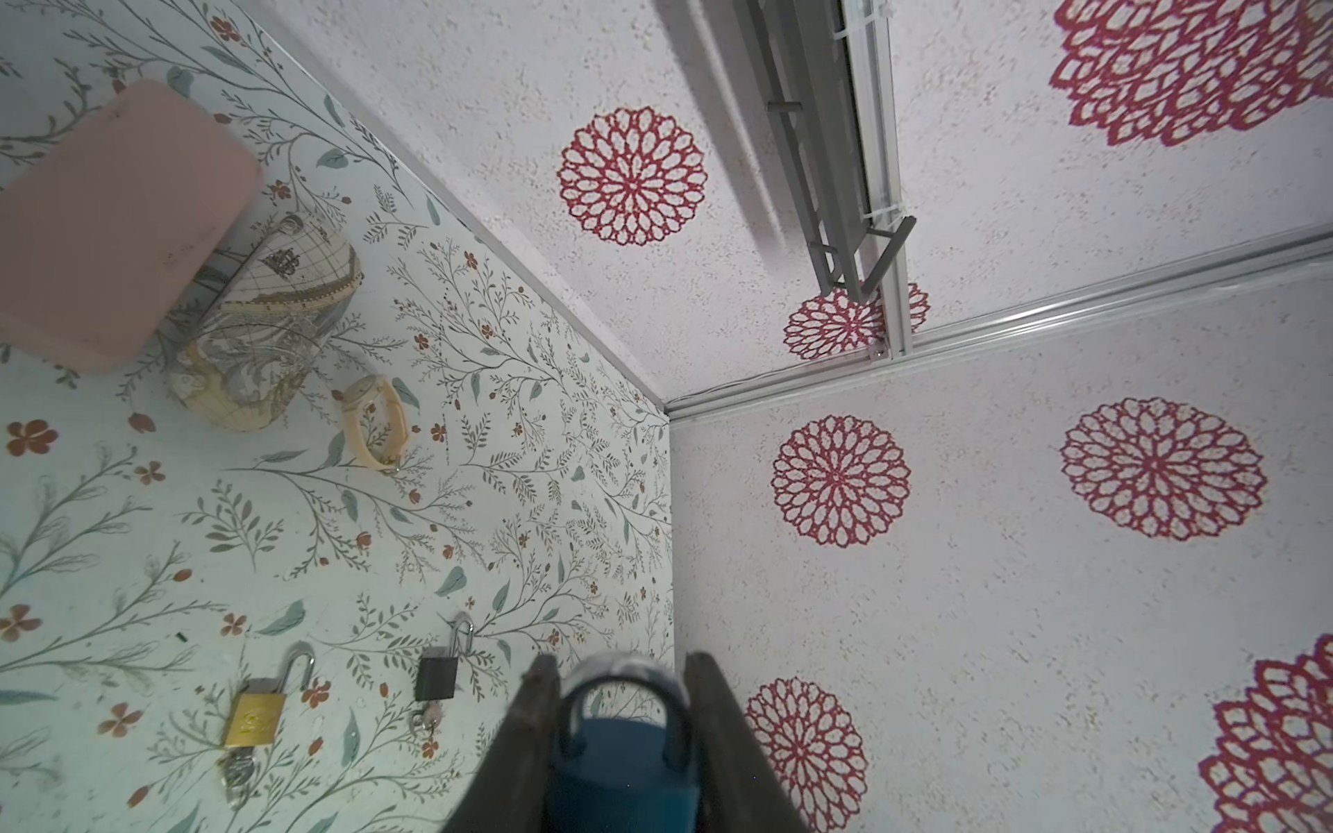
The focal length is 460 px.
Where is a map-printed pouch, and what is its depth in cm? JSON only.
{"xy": [265, 338], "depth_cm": 29.0}
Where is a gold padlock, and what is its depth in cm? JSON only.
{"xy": [251, 713], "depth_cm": 26.9}
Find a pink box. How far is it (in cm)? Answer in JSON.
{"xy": [109, 223], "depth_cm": 24.2}
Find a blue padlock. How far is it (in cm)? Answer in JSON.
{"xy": [623, 765], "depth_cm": 7.5}
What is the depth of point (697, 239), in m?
0.609
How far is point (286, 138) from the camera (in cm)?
36.6
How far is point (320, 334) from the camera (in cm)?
32.7
